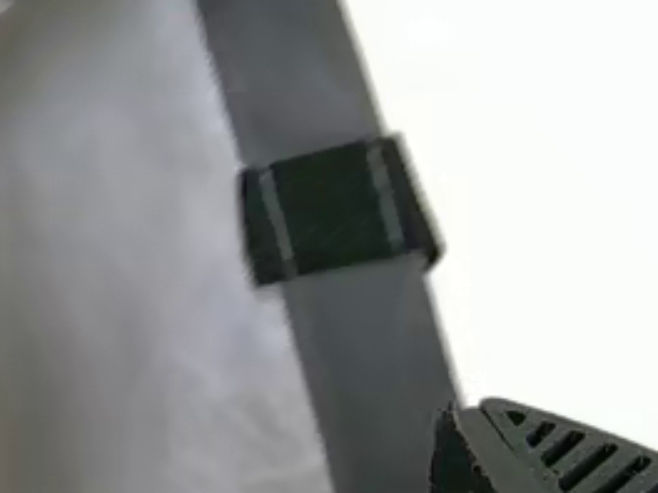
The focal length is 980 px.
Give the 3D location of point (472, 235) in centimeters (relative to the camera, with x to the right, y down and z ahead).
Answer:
(8.5, -0.5, 62.3)

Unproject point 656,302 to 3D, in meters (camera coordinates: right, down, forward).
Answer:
(0.178, 0.033, 0.573)

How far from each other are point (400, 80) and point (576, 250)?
5.94 inches

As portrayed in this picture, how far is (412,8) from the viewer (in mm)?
647

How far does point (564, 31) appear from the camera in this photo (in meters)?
0.604

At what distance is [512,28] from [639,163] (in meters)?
0.111

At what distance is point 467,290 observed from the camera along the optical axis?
623mm

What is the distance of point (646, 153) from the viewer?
582 mm

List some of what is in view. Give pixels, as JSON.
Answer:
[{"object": "bag", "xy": [93, 297]}]

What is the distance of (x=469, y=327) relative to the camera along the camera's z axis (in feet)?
2.044

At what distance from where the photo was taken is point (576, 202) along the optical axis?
1.961 feet

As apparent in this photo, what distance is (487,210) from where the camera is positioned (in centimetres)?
62.5

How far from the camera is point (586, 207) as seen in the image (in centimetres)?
59.5
